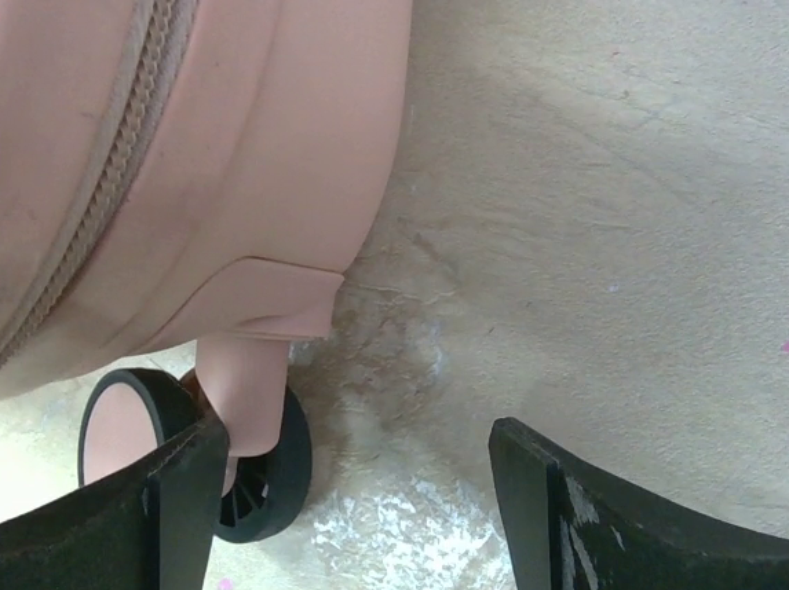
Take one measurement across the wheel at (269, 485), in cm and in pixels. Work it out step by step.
Real span ≈ 4.3 cm
Opposite edges: (246, 542), (302, 409)
Apparent span = √((302 − 246)² + (542 − 409)²) = 144 px
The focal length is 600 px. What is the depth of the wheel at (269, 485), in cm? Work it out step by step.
Depth = focal length × real span / apparent span = 600 × 4.3 / 144 = 17.9 cm
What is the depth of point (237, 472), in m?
0.174
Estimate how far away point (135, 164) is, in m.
0.082
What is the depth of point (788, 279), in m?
0.134
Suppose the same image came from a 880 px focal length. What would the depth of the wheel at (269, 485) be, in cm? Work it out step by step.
Depth = focal length × real span / apparent span = 880 × 4.3 / 144 = 26.3 cm
